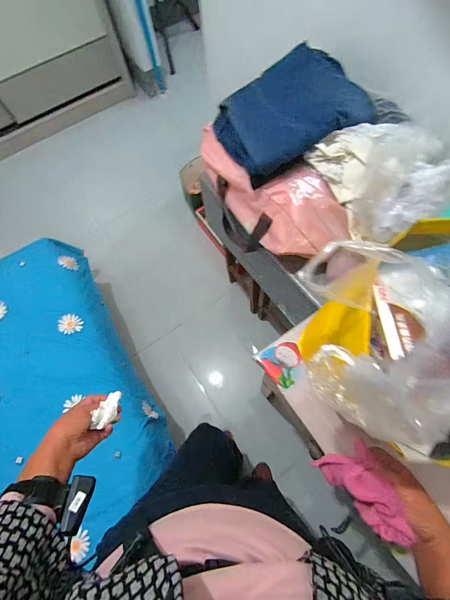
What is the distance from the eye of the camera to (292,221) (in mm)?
670

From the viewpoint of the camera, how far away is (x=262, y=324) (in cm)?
170.7

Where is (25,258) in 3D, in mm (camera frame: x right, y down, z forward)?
(-783, -163, 1150)

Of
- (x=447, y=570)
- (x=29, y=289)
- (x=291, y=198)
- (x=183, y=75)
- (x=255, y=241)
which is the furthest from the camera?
(x=183, y=75)

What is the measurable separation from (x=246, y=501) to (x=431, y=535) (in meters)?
0.321

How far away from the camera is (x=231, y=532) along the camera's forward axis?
1.100ft

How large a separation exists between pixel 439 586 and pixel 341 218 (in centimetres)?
60.7

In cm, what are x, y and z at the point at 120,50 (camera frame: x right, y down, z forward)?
(-68.8, -164.7, 193.0)

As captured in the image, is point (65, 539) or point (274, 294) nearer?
point (65, 539)

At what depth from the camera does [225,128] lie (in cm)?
72.6

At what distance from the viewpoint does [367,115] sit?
2.036 ft

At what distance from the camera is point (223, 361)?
1721 mm

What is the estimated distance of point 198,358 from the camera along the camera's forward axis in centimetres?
168.6

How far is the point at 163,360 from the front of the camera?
63.28 inches

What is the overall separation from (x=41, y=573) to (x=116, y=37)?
258.2 centimetres

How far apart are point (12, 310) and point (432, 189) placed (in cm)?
134.5

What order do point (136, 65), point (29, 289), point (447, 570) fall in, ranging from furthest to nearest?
1. point (136, 65)
2. point (29, 289)
3. point (447, 570)

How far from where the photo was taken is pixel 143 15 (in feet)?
5.946

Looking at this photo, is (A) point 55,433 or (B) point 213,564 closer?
(B) point 213,564

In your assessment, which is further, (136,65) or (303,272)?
(136,65)

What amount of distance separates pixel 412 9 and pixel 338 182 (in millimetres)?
504

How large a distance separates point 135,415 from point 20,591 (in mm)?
669

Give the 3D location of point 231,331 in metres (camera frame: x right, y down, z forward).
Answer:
(0.038, 0.188, 1.745)
